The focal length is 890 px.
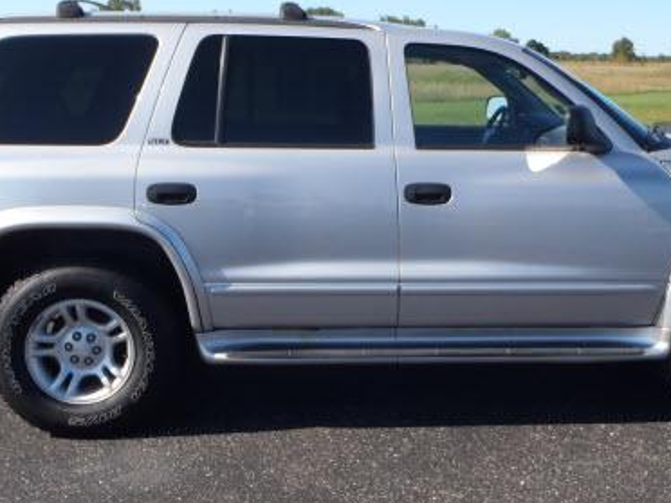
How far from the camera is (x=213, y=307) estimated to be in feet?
13.0

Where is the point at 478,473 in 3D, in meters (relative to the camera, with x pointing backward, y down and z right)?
(-3.65, 0.90, 0.59)

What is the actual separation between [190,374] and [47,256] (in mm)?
1168

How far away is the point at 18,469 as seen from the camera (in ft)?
12.6

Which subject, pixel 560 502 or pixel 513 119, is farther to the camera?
pixel 513 119

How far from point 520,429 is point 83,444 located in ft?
6.45

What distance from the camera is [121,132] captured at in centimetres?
389

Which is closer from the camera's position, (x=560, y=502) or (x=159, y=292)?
(x=560, y=502)

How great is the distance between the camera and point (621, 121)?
4.01 m

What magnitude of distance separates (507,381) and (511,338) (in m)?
0.82

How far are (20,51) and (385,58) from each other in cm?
163

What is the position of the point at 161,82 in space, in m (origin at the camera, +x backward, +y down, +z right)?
(-3.92, -0.75, -0.77)

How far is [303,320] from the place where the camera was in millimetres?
3959

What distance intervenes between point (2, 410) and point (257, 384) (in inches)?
48.9

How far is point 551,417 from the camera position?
4.22m

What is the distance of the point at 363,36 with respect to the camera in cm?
399

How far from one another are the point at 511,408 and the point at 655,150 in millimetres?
1421

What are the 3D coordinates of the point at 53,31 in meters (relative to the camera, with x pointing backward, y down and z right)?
(-4.03, -1.00, -1.27)

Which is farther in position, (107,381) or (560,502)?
(107,381)

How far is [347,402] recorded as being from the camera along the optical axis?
14.7 feet

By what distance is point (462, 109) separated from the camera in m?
4.18
